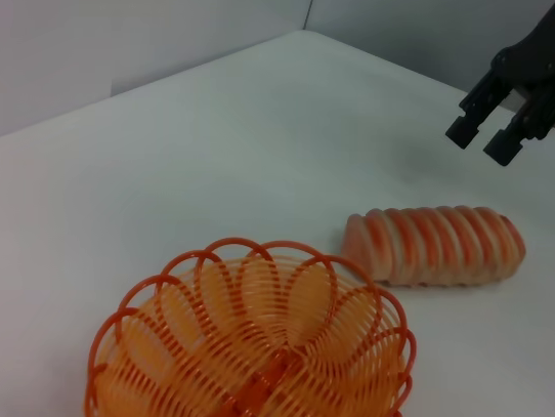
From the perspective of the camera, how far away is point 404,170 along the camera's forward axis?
22.04 inches

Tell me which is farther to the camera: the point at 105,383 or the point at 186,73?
the point at 186,73

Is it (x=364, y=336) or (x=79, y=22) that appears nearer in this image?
(x=364, y=336)

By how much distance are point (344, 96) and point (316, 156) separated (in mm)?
152

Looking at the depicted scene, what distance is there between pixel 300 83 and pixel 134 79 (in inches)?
7.50

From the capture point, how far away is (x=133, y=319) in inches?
10.92

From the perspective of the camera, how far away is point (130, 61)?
53.8 centimetres

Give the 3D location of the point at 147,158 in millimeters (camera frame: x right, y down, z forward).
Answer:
(-98, -38, 471)

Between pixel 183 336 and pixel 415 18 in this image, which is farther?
pixel 415 18

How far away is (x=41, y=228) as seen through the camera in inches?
14.82

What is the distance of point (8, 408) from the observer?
275 millimetres

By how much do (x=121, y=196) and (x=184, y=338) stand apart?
154mm

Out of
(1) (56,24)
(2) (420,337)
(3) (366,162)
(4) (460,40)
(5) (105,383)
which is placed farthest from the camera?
(4) (460,40)

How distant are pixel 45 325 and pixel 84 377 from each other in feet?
0.128

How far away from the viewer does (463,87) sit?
811 millimetres

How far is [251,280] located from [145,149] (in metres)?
0.192

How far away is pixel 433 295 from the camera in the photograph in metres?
0.416

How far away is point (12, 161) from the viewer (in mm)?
426

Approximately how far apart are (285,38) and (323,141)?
264mm

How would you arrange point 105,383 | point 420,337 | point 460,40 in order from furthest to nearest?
point 460,40, point 420,337, point 105,383

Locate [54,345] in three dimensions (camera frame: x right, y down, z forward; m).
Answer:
(-0.110, 0.068, 0.308)

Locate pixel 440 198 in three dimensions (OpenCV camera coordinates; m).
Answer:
(0.138, -0.009, 0.532)

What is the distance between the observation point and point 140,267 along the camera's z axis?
1.211 ft
